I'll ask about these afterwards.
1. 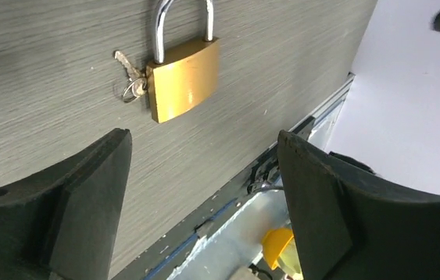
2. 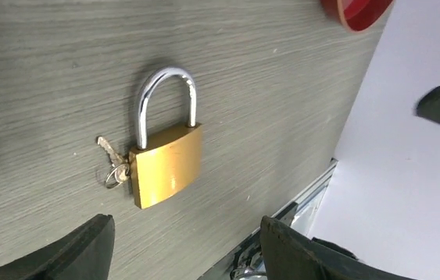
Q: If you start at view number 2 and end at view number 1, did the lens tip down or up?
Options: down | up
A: down
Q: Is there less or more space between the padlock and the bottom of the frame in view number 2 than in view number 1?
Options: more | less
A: less
